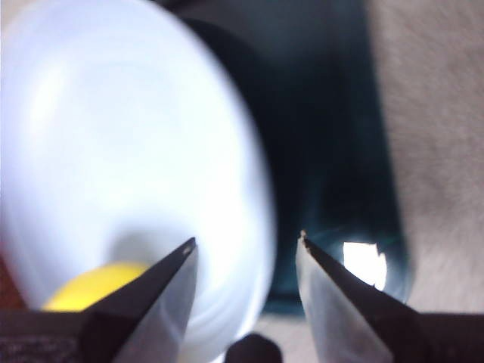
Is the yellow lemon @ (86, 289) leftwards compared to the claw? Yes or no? Yes
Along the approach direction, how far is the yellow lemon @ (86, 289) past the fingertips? Approx. 2.6 centimeters
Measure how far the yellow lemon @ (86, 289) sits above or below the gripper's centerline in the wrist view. Down: 3.2 centimeters
